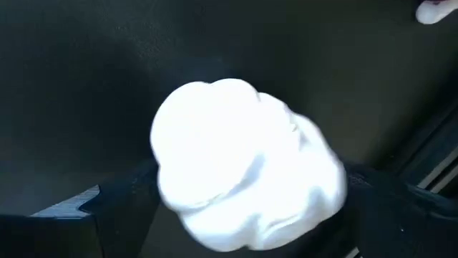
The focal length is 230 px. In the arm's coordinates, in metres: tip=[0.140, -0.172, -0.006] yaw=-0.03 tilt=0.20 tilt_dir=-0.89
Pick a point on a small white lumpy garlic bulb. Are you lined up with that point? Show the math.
Small white lumpy garlic bulb: at (243, 165)
Going straight down, the gripper lands at: (250, 169)
Gap right in the image ~ -0.008 m
Gap up in the image ~ 0.018 m
Image right, in the arm's axes = (cos(yaw), sin(yaw)) = (cos(-0.03), sin(-0.03)) = (1.000, -0.030)
Image up, in the arm's axes = (-sin(yaw), cos(yaw)) = (0.030, 1.000)
Move = gap right * image right + gap up * image up = -0.008 * (1.000, -0.030) + 0.018 * (0.030, 1.000) = (-0.007, 0.018) m
Goal = tip + move = (0.140, -0.172) + (-0.007, 0.018) = (0.133, -0.154) m
Distance to move = sqrt((-0.007)**2 + 0.018**2) = 0.019 m
Lined up (within 0.02 m)? 0.019 < 0.02, so yes
